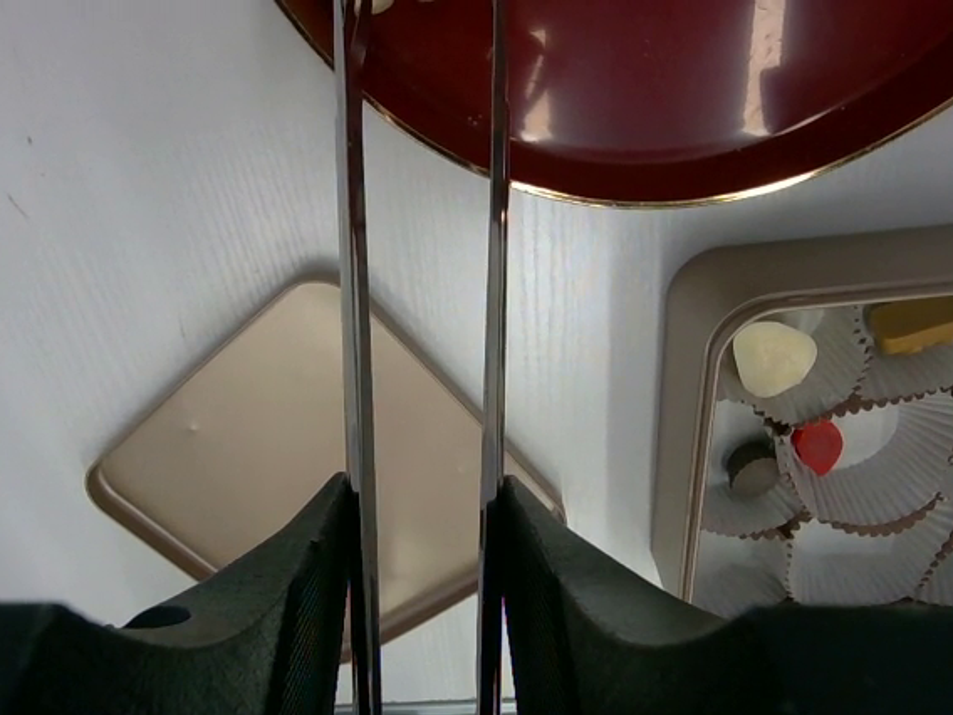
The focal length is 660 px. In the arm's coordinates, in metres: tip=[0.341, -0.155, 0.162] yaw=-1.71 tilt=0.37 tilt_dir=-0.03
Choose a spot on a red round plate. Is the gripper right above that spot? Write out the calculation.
Red round plate: pixel (656, 101)
Going straight down, the gripper lands at: (442, 280)
Error right in the picture ≈ 0.076 m
Error up in the picture ≈ 0.071 m
Picture right, in the arm's axes = (cos(yaw), sin(yaw)) = (cos(-1.71), sin(-1.71)) = (-0.139, -0.990)
Picture up, in the arm's axes = (-sin(yaw), cos(yaw)) = (0.990, -0.139)
Move = error right · picture right + error up · picture up = 0.076 · (-0.139, -0.990) + 0.071 · (0.990, -0.139) = (0.060, -0.085) m
Target = tip + move = (0.341, -0.155) + (0.060, -0.085) = (0.401, -0.240) m
Length of the move = √(0.060² + (-0.085)²) = 0.104 m
Lined up (within 0.02 m)? 0.104 ≥ 0.02, so no
